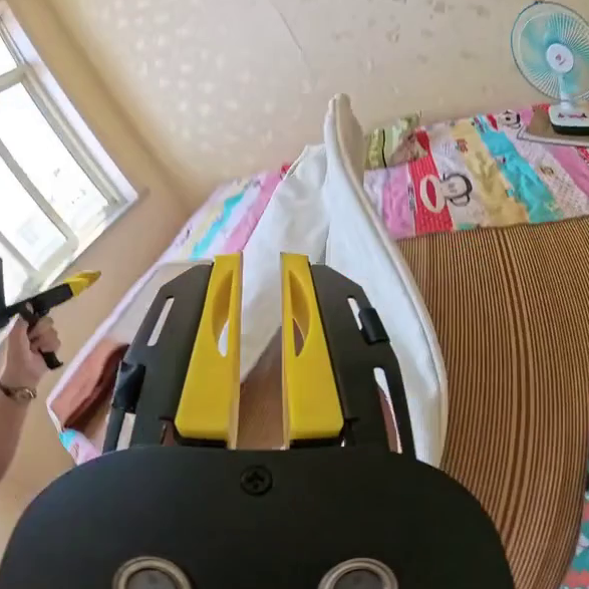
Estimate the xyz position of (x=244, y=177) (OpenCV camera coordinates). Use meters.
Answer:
(-0.400, -0.964, 2.148)

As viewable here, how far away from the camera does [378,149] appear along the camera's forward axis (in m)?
1.337

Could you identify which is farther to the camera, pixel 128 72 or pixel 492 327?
pixel 128 72

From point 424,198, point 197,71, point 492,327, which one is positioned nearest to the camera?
point 492,327

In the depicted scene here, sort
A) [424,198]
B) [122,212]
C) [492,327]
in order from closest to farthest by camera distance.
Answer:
[492,327] < [424,198] < [122,212]

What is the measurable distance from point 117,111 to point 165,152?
2.161ft

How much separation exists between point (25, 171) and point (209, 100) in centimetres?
185.2

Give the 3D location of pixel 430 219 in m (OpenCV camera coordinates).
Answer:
(0.531, -0.273, 0.994)

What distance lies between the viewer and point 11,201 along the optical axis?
154.4 centimetres

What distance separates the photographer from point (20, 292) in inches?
64.54

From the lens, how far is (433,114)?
4.334ft

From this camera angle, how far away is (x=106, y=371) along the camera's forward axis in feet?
3.656

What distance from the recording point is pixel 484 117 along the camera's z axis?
46.48 inches

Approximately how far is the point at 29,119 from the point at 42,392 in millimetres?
2513

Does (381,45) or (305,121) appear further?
(305,121)

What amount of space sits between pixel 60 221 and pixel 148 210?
86.2 centimetres

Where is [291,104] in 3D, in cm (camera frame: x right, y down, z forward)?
(1.4, -120.9, 154.8)

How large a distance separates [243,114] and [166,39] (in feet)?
2.773

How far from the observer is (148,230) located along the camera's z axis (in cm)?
233.2

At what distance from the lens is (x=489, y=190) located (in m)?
0.924

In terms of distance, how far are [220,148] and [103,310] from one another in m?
1.695

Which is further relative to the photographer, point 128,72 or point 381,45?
point 128,72

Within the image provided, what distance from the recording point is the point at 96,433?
96.7 centimetres
